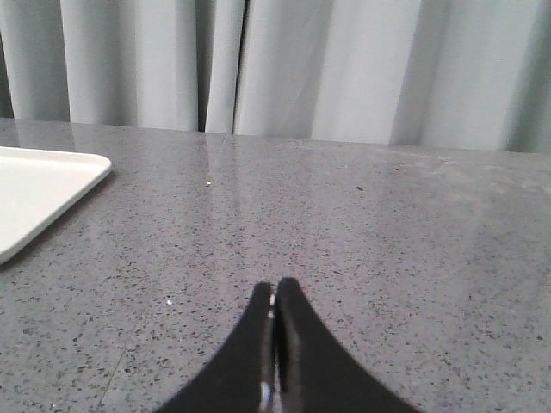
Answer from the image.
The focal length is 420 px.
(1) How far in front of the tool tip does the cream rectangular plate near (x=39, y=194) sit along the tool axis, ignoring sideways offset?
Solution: About 26 centimetres along the axis.
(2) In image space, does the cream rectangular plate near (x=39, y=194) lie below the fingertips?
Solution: No.
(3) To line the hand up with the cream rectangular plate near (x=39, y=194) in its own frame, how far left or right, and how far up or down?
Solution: It's 22 centimetres left and 6 centimetres down in the gripper's frame.
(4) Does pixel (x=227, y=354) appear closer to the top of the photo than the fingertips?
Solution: No.
